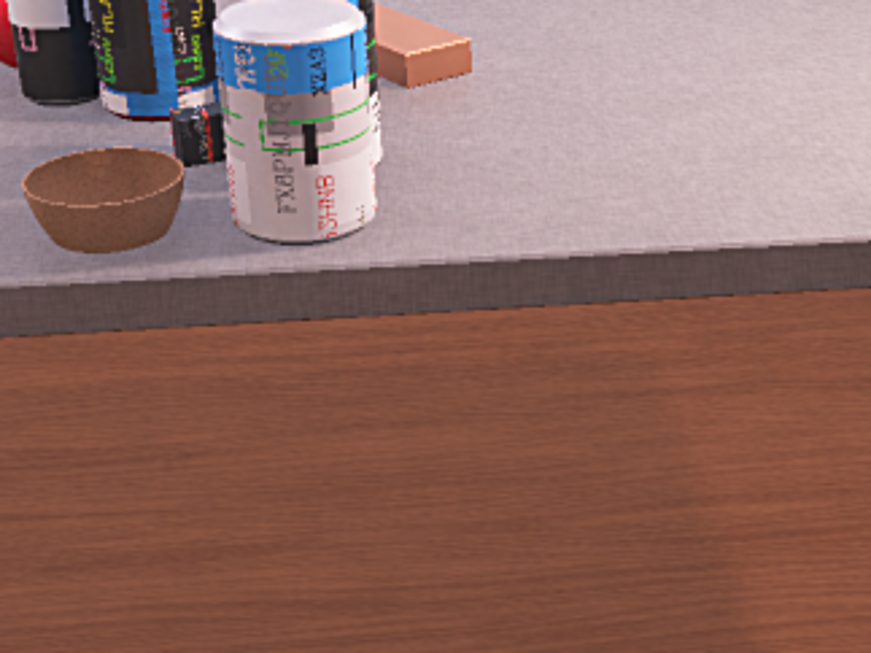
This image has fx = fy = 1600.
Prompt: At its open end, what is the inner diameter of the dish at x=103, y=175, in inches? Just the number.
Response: 3.0

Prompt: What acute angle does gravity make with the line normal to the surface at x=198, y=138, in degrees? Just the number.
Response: 90

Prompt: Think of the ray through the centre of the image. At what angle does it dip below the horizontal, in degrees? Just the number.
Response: 27

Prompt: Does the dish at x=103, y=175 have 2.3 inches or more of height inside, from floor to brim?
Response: No

